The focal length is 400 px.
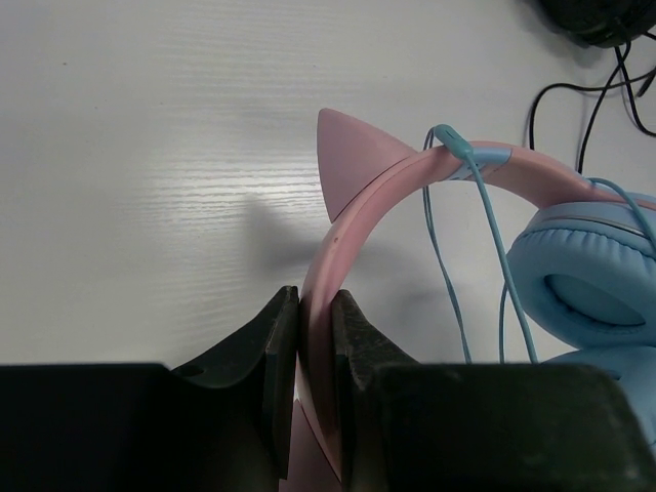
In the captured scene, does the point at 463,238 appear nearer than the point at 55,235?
No

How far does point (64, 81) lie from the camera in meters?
0.205

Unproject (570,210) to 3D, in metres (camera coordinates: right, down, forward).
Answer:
(0.102, -0.018, 0.170)

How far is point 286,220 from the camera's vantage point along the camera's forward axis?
245 mm

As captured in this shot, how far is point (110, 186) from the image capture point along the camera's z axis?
0.208 m

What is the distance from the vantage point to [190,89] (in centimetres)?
23.1

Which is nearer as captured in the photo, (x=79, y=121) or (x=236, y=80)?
(x=79, y=121)

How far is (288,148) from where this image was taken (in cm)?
25.2

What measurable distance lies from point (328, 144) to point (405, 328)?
151mm

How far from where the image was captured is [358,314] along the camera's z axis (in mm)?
114

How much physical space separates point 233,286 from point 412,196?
141 mm

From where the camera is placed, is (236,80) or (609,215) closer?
(609,215)

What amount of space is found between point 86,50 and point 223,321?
0.532 ft

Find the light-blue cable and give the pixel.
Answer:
(502, 256)

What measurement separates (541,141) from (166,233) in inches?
12.52

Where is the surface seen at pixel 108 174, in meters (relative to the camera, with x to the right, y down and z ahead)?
(-0.116, -0.040, 0.208)

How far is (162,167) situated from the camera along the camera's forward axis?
220mm

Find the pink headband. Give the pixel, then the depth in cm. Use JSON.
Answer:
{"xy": [410, 169], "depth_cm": 14.9}

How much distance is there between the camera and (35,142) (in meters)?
0.196
